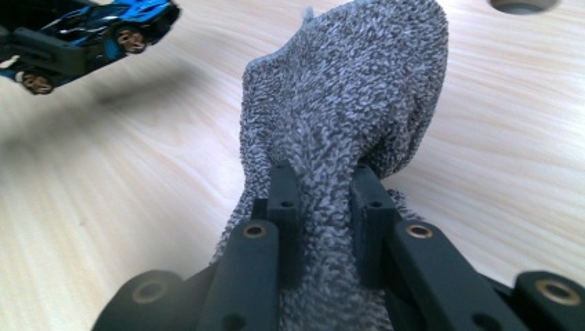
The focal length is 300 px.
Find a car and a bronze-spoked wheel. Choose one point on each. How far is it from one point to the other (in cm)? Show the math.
Car: at (102, 32), depth ≈ 21.8 cm
Bronze-spoked wheel: at (130, 40), depth ≈ 22.5 cm
Offset in the image plane ≈ 1.7 cm
Depth offset = 22.5 − 21.8 = 0.7 cm
Distance = √(offset in the image plane² + depth offset²) = √(1.7² + 0.7²) = 1.8 cm
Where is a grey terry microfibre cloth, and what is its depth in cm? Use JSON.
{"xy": [342, 93], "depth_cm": 9.4}
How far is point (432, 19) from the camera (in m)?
0.10
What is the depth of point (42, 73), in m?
0.23
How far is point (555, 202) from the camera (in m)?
0.15
